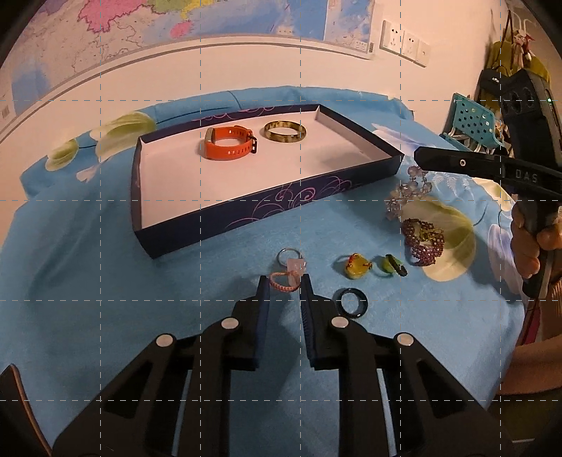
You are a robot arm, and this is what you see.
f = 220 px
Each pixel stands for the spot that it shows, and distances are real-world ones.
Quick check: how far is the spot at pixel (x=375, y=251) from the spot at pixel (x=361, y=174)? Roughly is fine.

about 0.09m

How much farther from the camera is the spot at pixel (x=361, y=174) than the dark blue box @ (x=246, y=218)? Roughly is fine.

about 0.04m

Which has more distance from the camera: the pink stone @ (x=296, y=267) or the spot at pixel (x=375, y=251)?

the spot at pixel (x=375, y=251)

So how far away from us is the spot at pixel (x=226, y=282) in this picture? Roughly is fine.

about 0.14m

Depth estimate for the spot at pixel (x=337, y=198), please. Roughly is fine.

about 0.21m

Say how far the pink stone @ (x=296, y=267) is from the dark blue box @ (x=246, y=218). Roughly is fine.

about 0.06m

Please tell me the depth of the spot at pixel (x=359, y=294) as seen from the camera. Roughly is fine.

about 0.14m

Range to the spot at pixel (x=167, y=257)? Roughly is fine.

about 0.15m

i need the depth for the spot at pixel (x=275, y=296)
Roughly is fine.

about 0.14m

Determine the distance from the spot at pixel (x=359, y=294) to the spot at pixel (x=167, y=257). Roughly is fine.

about 0.14m

